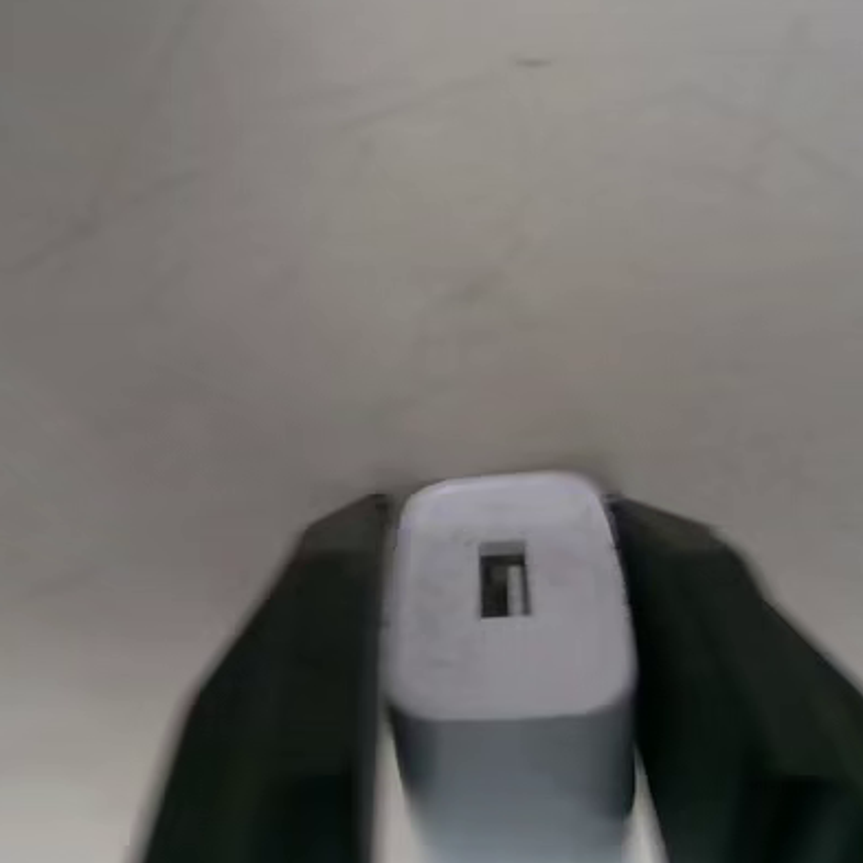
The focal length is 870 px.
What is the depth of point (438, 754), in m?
0.080
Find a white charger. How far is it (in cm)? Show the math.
Location: (506, 644)
Edge pixels: (394, 729), (631, 727)
Size in the image = sqrt((631 - 394)**2 + (729 - 727)**2) = 237 px
True size ~ 2.2 cm
Distance = focal length * true size / size in the image = 870 * 2.2 / 237 = 8.1 cm
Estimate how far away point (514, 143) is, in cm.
8.8
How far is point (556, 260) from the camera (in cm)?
9.3
